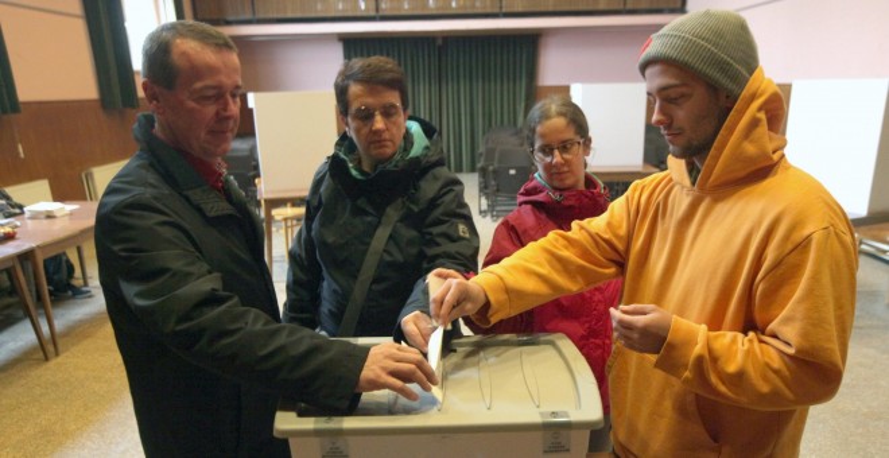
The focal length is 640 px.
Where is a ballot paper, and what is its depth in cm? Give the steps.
Location: (437, 344)
Edges: (433, 275), (439, 407)
Size in pixels = √((439 − 433)² + (407 − 275)²) = 132 px
Physical size ≈ 23.5 cm
Distance = focal length × physical size / size in pixels = 640 × 23.5 / 132 = 113.9 cm
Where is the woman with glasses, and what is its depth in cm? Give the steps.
Location: (550, 214)
Edges: (547, 99), (590, 449)
Size in pixels = √((590 − 547)² + (449 − 99)²) = 353 px
Physical size ≈ 88.9 cm
Distance = focal length × physical size / size in pixels = 640 × 88.9 / 353 = 161.2 cm
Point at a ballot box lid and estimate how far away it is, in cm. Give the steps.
Location: (474, 392)
Edges: (275, 424), (593, 376)
Size in pixels = √((593 − 275)² + (424 − 376)²) = 322 px
Physical size ≈ 53.1 cm
Distance = focal length × physical size / size in pixels = 640 × 53.1 / 322 = 105.5 cm
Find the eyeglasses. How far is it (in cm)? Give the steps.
Location: (551, 150)
Edges: (532, 155), (582, 143)
Size in pixels = √((582 − 532)² + (155 − 143)²) = 51 px
Physical size ≈ 13.2 cm
Distance = focal length × physical size / size in pixels = 640 × 13.2 / 51 = 165.6 cm
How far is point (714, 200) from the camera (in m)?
1.09
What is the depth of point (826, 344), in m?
0.93
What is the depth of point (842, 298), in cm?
95.0
